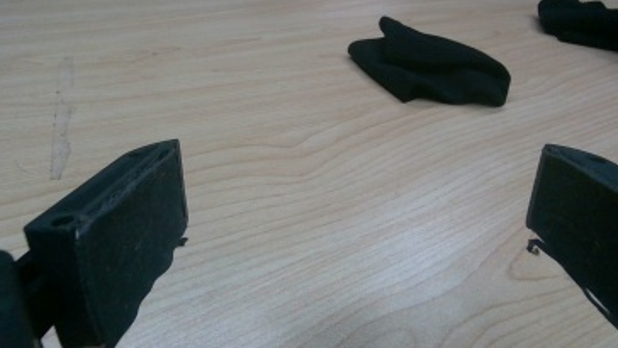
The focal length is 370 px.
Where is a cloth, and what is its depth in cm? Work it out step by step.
Location: (421, 65)
Edges: (351, 43), (505, 98)
Size in the image = sqrt((505 - 351)^2 + (98 - 43)^2) = 164 px
True size: about 12.7 cm
Depth = focal length * true size / size in the image = 370 * 12.7 / 164 = 28.7 cm
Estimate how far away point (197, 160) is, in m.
0.202
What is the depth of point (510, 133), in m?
0.243
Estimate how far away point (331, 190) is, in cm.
19.0
